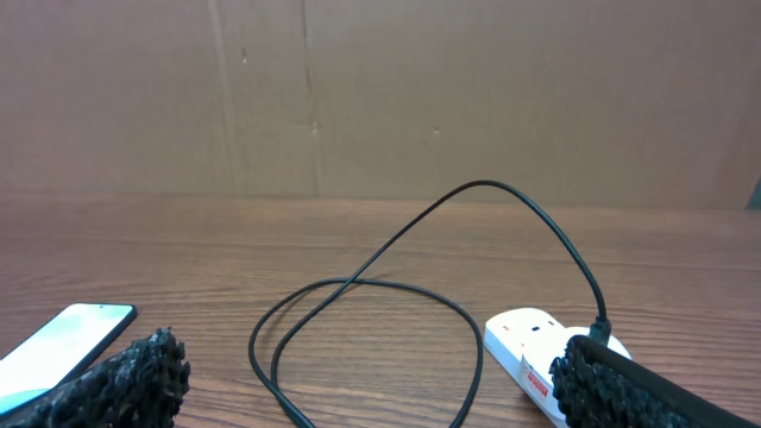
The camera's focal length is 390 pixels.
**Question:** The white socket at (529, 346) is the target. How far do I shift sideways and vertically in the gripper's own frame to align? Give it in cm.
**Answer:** right by 11.9 cm / down by 14.9 cm

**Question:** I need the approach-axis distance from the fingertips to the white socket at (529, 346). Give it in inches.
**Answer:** 6.3 in

